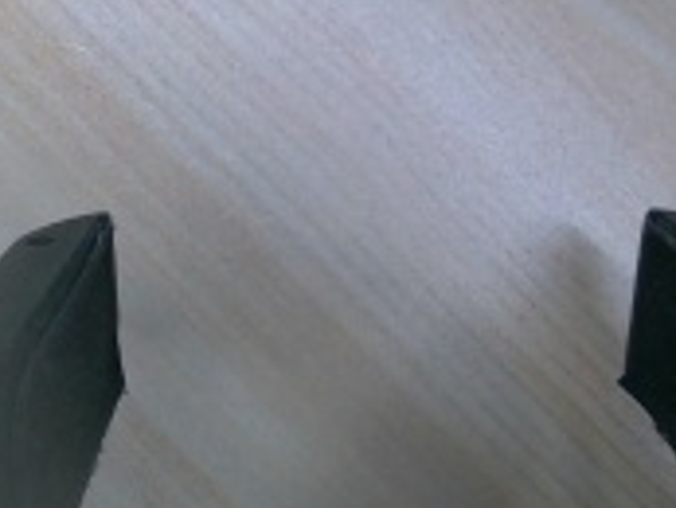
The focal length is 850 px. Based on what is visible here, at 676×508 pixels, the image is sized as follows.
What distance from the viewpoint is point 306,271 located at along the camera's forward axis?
119 millimetres

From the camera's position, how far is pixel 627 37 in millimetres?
120

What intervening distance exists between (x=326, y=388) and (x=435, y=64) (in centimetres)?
4.8

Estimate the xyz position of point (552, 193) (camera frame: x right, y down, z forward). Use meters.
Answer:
(0.030, -0.009, 0.119)

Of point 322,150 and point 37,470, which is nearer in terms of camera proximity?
point 37,470

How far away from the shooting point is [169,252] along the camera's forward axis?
4.68 inches

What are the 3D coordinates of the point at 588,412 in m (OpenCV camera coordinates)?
(0.034, 0.021, 0.119)

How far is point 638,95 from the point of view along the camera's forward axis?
0.120 m

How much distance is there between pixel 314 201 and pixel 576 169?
0.120 ft

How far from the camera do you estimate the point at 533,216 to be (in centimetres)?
11.9

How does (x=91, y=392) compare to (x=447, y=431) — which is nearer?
(x=91, y=392)

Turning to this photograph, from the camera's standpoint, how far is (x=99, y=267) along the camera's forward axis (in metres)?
0.089

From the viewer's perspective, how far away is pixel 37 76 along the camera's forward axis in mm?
120

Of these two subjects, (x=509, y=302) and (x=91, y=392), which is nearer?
(x=91, y=392)

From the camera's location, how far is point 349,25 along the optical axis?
0.393ft

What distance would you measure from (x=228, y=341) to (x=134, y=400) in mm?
15

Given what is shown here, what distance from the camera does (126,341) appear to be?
0.119 metres

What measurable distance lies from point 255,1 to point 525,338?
61mm

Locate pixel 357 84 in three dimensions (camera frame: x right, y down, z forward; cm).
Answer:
(0.3, -2.4, 12.0)

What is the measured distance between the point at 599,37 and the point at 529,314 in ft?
0.132

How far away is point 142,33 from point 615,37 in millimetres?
67
